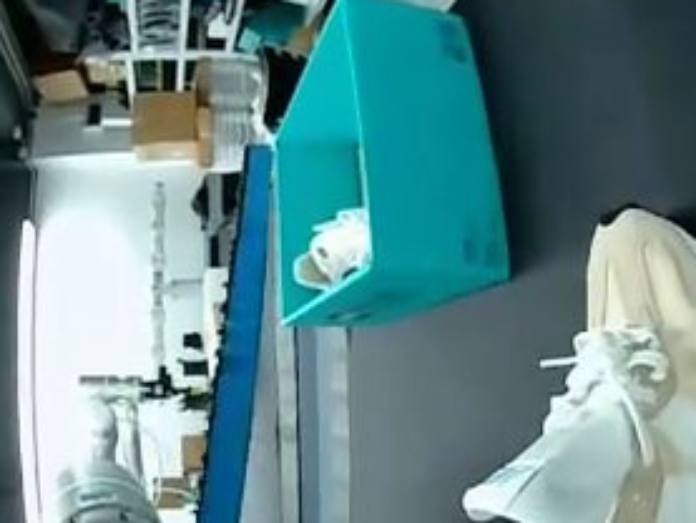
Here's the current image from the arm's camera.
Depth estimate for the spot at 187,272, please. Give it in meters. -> 4.76 m
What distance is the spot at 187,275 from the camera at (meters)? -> 4.76 m
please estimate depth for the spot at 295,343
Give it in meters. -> 1.38 m
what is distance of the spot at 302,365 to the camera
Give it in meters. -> 1.31 m
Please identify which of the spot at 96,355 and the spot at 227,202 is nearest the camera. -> The spot at 227,202
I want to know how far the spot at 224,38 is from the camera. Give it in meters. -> 3.80 m
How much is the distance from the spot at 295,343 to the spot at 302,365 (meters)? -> 0.09 m
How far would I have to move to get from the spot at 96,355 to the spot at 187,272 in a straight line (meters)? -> 1.15 m
